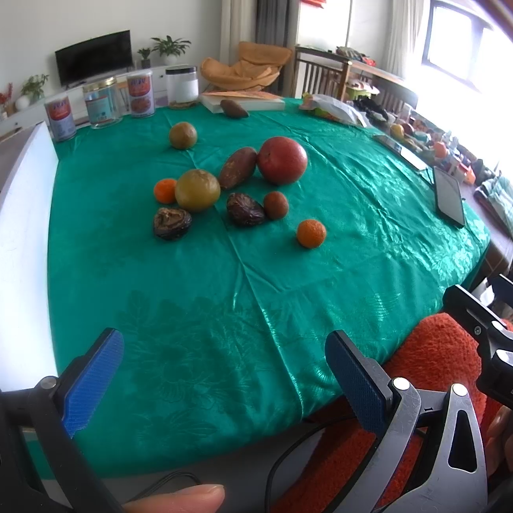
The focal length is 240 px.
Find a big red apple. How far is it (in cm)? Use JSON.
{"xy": [281, 160], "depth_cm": 28.2}
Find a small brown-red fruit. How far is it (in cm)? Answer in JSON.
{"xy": [276, 204], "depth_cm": 25.9}
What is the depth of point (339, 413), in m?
0.175
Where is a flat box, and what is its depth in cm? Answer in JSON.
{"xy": [246, 101], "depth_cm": 51.9}
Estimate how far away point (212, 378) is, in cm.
17.1
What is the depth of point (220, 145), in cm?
39.6
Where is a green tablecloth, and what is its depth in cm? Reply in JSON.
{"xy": [206, 300], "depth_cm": 21.3}
